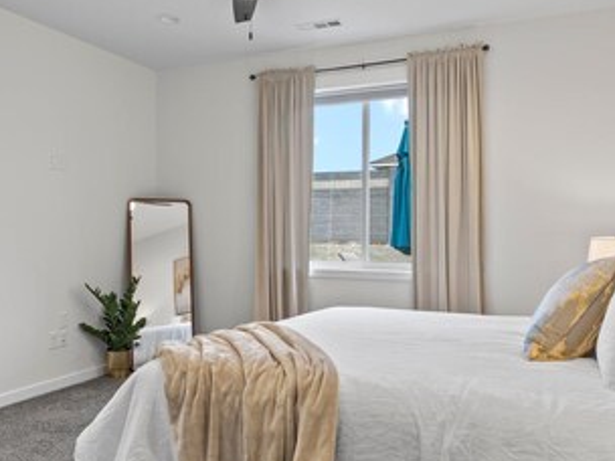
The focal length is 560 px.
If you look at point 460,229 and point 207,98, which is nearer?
point 460,229

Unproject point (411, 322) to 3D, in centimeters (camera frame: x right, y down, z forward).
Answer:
(55, 50, 306)

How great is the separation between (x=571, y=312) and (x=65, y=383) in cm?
360

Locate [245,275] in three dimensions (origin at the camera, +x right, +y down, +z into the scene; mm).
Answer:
(-548, 396, 4813)

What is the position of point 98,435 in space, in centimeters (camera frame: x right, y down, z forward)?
(-79, 77, 205)

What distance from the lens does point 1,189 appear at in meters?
3.71

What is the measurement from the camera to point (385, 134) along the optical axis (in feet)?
15.0

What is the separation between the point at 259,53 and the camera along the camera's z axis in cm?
475

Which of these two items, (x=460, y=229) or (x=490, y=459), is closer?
(x=490, y=459)

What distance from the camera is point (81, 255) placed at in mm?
4379

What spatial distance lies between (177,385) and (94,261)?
2898 millimetres

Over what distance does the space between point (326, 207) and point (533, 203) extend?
1584 mm

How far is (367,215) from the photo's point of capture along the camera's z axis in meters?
4.60

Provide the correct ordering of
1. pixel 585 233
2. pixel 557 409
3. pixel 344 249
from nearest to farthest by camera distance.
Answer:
1. pixel 557 409
2. pixel 585 233
3. pixel 344 249

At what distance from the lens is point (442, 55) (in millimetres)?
4146

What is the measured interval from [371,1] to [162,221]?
2.53 m

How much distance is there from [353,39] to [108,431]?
3401mm

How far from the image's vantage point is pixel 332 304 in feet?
14.8

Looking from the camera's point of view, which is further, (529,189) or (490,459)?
(529,189)

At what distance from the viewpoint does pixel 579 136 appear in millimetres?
3866

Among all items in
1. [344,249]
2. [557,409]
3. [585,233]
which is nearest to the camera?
[557,409]

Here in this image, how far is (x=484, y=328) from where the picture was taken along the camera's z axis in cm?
289

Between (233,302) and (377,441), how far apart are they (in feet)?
10.6
